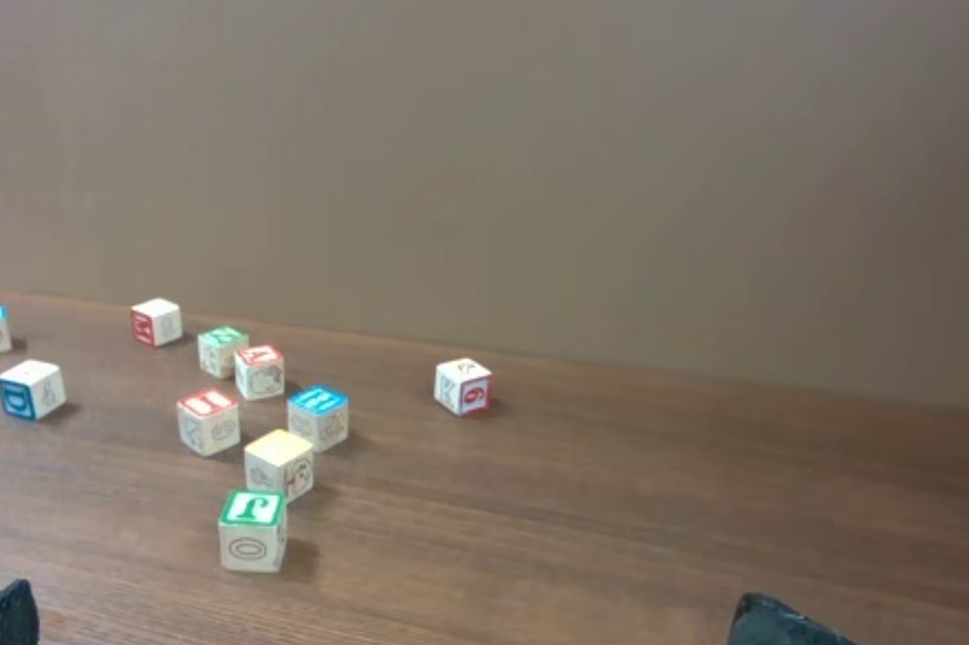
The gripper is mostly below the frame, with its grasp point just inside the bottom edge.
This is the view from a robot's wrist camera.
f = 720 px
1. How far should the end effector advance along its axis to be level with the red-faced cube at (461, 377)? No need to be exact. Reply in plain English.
The fingertips would come level with the red-faced cube at (461, 377) after a forward move of 16 inches.
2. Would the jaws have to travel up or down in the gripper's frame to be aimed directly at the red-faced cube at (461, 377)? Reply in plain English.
To aim directly at the red-faced cube at (461, 377), the end effector must shift, in its own frame, down.
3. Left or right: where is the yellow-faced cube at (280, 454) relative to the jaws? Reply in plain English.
The yellow-faced cube at (280, 454) is positioned to the gripper's left.
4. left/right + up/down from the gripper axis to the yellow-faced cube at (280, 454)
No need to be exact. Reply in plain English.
The sideways and vertical offset from the gripper's axis to the yellow-faced cube at (280, 454) is 2 inches to the left and 6 inches down.
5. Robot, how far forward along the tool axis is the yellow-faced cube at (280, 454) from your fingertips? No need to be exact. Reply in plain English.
Projected onto the approach axis, the distance from the fingertips to the yellow-faced cube at (280, 454) comes to 11 inches.
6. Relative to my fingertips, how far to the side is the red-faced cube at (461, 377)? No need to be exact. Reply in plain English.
The TCP must translate sideways to align with the red-faced cube at (461, 377), by 2 inches to the right.
